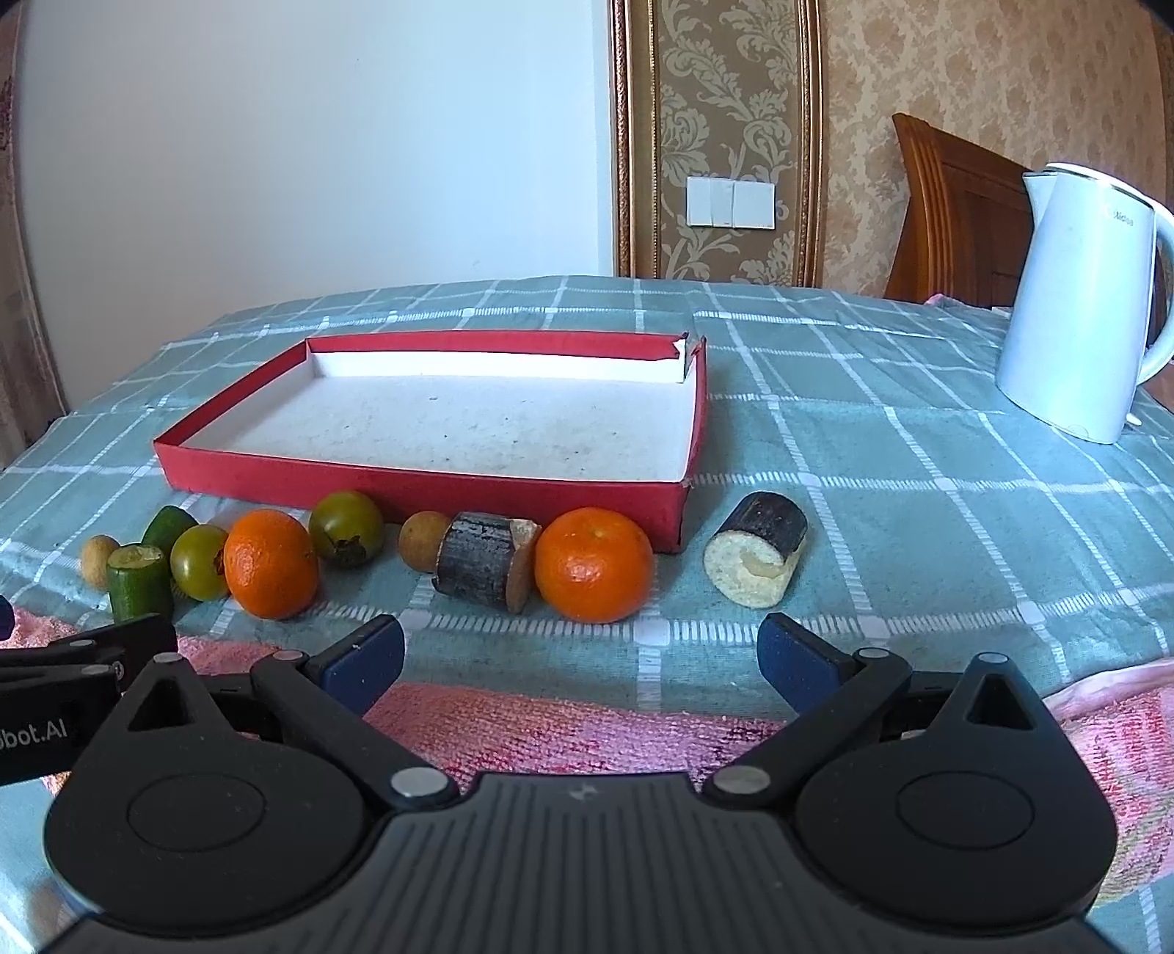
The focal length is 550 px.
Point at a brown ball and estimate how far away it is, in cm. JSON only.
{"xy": [422, 534], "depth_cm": 21.6}
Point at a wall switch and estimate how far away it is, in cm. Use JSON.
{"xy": [752, 197], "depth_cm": 85.7}
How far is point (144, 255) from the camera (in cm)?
74.1
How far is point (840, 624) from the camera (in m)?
0.192
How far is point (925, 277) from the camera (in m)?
0.901
